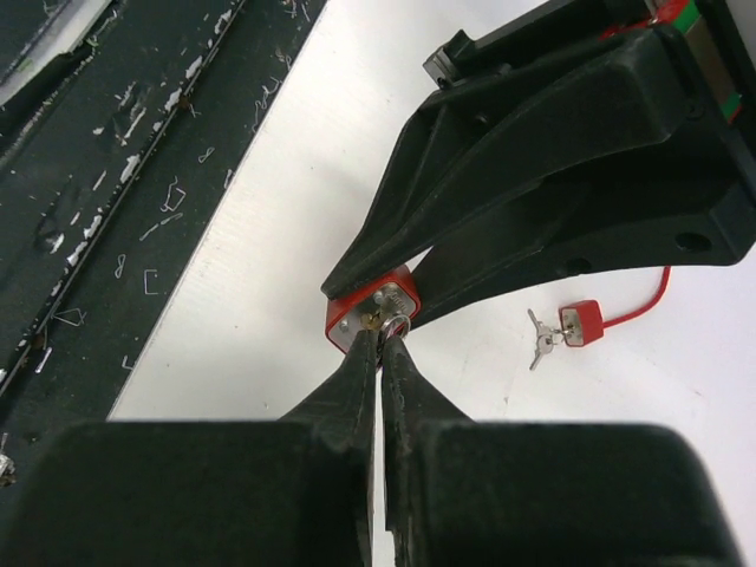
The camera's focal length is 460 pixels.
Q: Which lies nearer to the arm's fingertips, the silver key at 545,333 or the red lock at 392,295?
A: red lock
